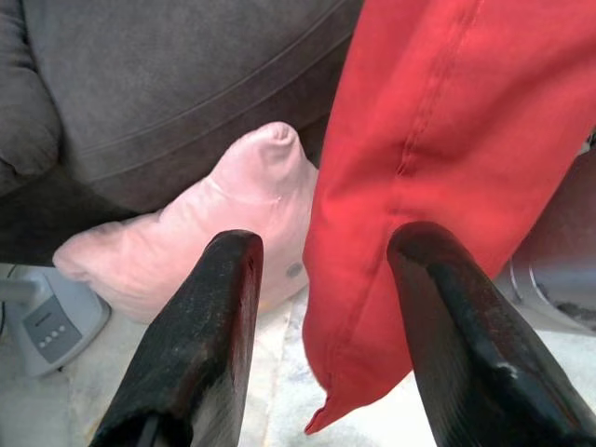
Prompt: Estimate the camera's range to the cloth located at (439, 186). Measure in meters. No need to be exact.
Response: approx. 0.10 m

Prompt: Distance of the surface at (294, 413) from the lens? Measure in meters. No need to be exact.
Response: approx. 0.68 m

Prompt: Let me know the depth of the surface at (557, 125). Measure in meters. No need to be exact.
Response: approx. 0.09 m

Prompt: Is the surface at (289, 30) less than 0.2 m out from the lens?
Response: nope

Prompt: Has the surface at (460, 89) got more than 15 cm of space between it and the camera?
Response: nope

